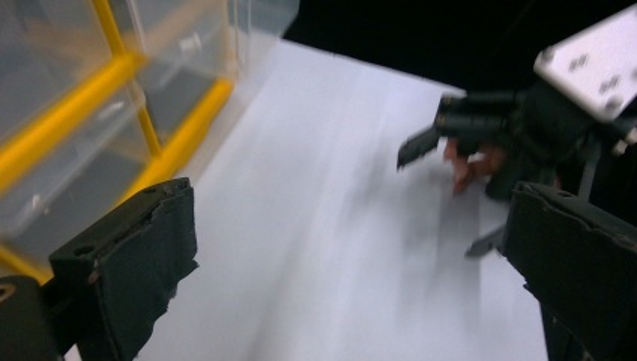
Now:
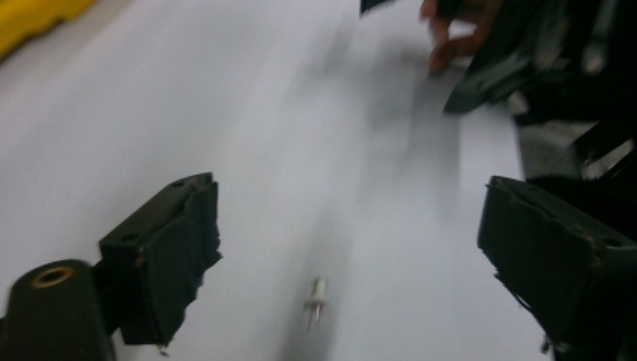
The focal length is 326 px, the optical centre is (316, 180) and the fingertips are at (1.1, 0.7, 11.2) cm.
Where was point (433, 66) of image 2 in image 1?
[457, 189]
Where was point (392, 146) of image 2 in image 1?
[423, 261]
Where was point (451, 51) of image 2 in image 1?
[471, 173]
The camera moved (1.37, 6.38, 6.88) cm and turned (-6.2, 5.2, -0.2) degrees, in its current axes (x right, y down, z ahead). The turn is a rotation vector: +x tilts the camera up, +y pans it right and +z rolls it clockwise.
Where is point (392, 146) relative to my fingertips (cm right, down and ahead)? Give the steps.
In image 1: (423, 261)
Lens distortion: small
Without the rotation = (423, 261) rotated by (6.2, -5.2, 0.2) degrees = (389, 223)
Parallax in y = 223 - 146 = 77 px
Pixels from centre = 223 - 180 = 43 px
Depth = (focal length * move down - pixels from centre * move ahead) / parallax = (326 * 6.38 - 43 * 6.88) / 77 = (2079.88 - 295.84) / 77 = 1784.04 / 77 = 23.2 cm
Right of the camera = (x - centre x) * depth / focal length = (392 - 316) * 23.2 / 326 = 5.4 cm
Down from the camera = (y - centre y) * depth / focal length = (146 - 180) * 23.2 / 326 = -2.4 cm
From the fingertips = (right, down, depth) - fingertips = (5.4, -2.4, 23.2) - (1.1, 0.7, 11.2) = (4.3, -3.1, 12.0) cm
Between the fingers? no
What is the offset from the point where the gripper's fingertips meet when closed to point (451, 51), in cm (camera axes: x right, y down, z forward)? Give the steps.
In image 1: (471, 173)
Lens distortion: small
Without the rotation = (471, 173) rotated by (6.2, -5.2, 0.2) degrees = (437, 139)
Parallax in y = 139 - 51 = 88 px
Pixels from centre = 139 - 180 = -41 px
Depth = (focal length * move down - pixels from centre * move ahead) / parallax = (326 * 6.38 - (-41) * 6.88) / 88 = (2079.88 - (-282.08)) / 88 = 2361.96 / 88 = 26.8 cm
Right of the camera = (x - centre x) * depth / focal length = (451 - 316) * 26.8 / 326 = 11.1 cm
Down from the camera = (y - centre y) * depth / focal length = (51 - 180) * 26.8 / 326 = -10.6 cm
From the fingertips = (right, down, depth) - fingertips = (11.1, -10.6, 26.8) - (1.1, 0.7, 11.2) = (10.0, -11.3, 15.6) cm
Between the fingers? no
